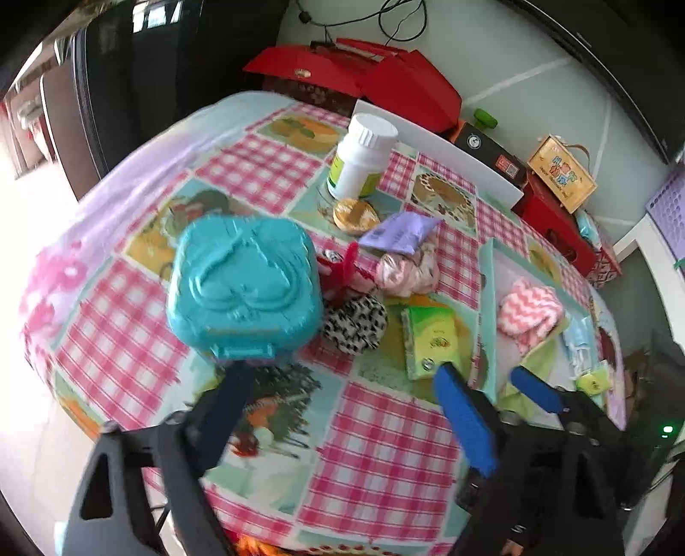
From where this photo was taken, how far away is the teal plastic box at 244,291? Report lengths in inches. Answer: It's 4.7 inches away.
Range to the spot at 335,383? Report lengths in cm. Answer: 19.9 centimetres.
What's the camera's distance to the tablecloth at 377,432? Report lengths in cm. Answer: 18.6 centimetres.
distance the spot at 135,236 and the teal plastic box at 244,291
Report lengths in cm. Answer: Somewhere around 18.4 centimetres.
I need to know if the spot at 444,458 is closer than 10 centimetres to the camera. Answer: No
